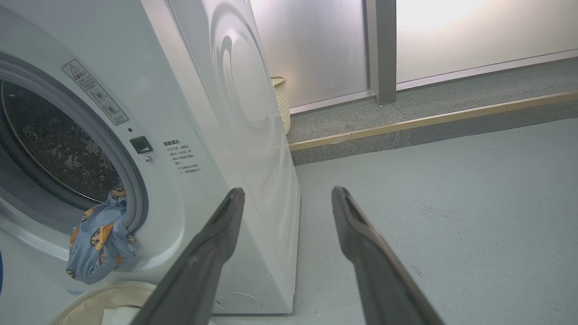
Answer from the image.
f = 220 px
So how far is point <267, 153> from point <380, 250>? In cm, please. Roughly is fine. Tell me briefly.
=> The estimated distance from point <380, 250> to point <267, 153> is 43 cm.
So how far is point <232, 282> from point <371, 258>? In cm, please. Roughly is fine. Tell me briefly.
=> The estimated distance from point <371, 258> to point <232, 282> is 44 cm.
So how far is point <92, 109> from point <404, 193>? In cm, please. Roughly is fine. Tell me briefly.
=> The estimated distance from point <404, 193> to point <92, 109> is 83 cm.
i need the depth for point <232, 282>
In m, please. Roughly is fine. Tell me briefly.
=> Point <232, 282> has a depth from the camera of 0.44 m.
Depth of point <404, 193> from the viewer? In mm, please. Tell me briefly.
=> Point <404, 193> appears at a camera distance of 755 mm.
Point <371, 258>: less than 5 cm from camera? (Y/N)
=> N
